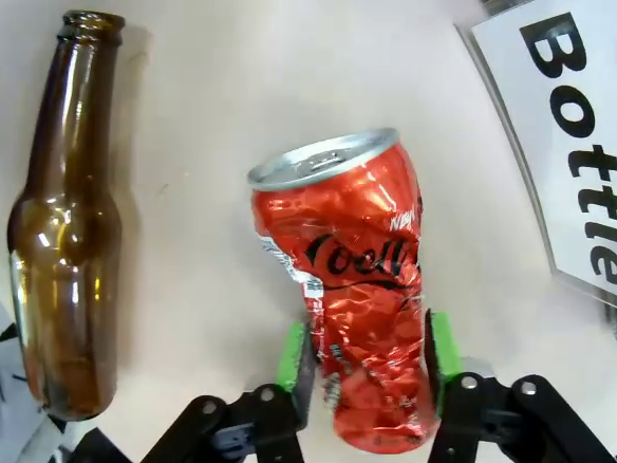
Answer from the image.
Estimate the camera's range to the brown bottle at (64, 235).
12.2 cm

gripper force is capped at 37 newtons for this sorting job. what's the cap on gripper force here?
37 newtons

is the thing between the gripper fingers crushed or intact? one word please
crushed

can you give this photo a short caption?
robot gripper sorting recyclables

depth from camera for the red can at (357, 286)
11.3 cm

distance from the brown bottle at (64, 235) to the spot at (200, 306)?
7.4 cm

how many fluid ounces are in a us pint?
there are 16 us fluid ounces in a us pint.

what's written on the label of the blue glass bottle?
the glass bottle is actually brown, and it has no label that i can see.

